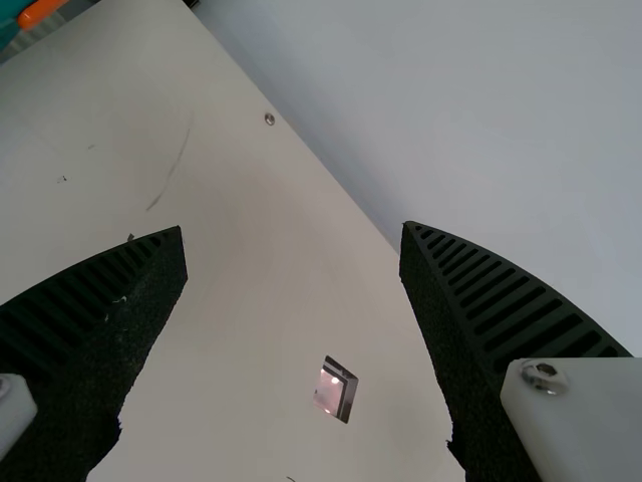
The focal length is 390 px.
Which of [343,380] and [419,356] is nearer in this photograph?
[343,380]

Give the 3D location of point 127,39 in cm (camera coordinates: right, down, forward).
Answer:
(-16.7, -16.8, 33.4)

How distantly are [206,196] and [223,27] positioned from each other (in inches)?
8.75

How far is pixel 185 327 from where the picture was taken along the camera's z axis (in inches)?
12.37

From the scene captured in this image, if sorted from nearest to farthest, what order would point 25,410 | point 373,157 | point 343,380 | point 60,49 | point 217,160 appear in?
point 25,410, point 60,49, point 217,160, point 343,380, point 373,157

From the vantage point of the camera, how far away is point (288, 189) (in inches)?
17.51

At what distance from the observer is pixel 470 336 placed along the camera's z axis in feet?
0.274

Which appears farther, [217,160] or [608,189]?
[608,189]

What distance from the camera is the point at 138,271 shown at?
10.6cm

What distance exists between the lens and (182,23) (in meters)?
0.383

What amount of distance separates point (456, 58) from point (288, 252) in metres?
0.272

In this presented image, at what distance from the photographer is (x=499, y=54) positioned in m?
0.396

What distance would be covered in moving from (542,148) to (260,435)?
0.434m

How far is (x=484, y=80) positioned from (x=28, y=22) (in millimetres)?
398

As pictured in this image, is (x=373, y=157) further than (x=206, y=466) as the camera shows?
Yes

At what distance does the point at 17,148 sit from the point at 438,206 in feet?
1.588

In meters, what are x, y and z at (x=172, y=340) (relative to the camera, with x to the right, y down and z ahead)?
(-0.117, 0.083, 0.304)

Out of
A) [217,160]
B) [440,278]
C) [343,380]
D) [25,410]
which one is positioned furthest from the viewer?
[343,380]

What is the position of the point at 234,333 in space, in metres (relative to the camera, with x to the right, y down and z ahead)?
(-0.078, 0.088, 0.348)

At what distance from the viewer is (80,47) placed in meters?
0.301

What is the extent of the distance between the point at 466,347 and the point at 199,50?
0.404 m

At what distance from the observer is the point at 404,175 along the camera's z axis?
1.776ft

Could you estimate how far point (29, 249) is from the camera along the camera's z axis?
9.72 inches
